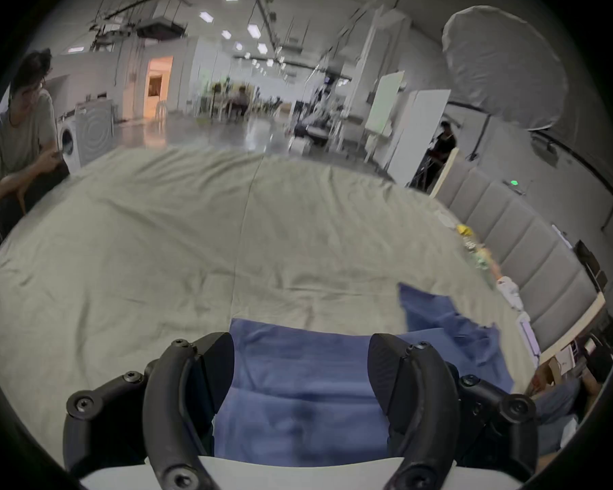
Query: Compute the depth of the spot at [390, 100] in camera coordinates. [centimeters]
Result: 285.1cm
Query: The spot at [390, 100] is how far from the spot at [369, 129] in centimeters?
Result: 78.9cm
Query: Tell which is farther away: the spot at [271, 357] or the spot at [283, 395].
Result: the spot at [271, 357]
Query: How far off is the spot at [246, 131] from whoever took this picture in centimeters?
Result: 351.2cm
Query: what depth is the spot at [156, 201] at
[centimeters]
Result: 35.2cm
Query: More than 200cm between the camera and the spot at [369, 129]?
Result: yes
Query: distance the spot at [283, 395] and the spot at [325, 229]
[centimeters]
Result: 33.7cm
